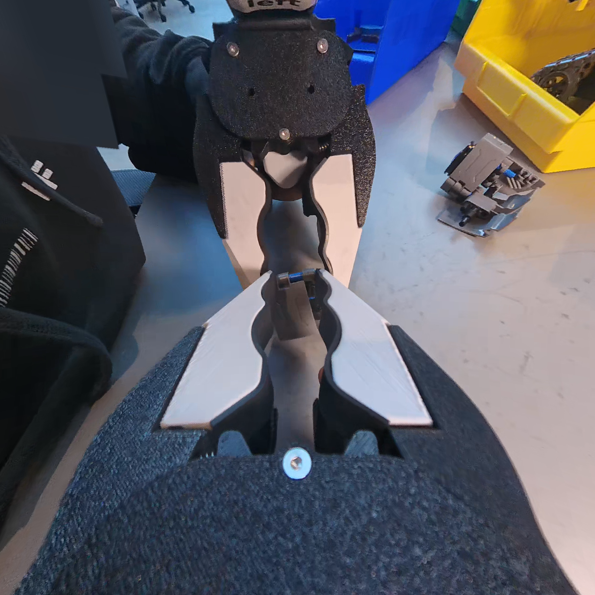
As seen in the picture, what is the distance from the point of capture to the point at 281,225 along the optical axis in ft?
0.785

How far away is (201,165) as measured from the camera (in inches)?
5.51

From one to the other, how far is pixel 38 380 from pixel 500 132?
0.474m

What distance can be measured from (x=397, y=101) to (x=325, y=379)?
1.361 ft

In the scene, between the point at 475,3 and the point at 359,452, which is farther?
the point at 475,3

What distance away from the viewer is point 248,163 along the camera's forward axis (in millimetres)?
141

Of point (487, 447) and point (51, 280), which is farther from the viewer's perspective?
point (51, 280)

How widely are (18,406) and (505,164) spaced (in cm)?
38.0

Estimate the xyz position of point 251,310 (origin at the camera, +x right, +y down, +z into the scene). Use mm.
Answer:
(-18, 5, 101)

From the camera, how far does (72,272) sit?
0.169 m

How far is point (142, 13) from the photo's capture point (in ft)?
10.006

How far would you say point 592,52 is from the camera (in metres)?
0.236

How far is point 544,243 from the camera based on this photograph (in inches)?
8.17

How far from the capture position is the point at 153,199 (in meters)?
0.272

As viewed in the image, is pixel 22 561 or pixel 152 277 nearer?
pixel 22 561

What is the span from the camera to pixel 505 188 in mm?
229

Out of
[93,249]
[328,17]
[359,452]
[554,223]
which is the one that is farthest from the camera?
[328,17]

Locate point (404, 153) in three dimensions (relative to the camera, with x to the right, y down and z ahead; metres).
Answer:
(0.119, -0.160, 0.283)

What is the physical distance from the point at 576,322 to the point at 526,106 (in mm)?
207

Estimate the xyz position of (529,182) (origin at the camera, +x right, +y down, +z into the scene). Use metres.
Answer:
(0.197, -0.097, 0.215)

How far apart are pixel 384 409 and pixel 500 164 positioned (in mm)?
252

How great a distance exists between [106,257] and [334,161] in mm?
173

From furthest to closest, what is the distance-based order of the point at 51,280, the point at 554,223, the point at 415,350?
the point at 554,223, the point at 51,280, the point at 415,350
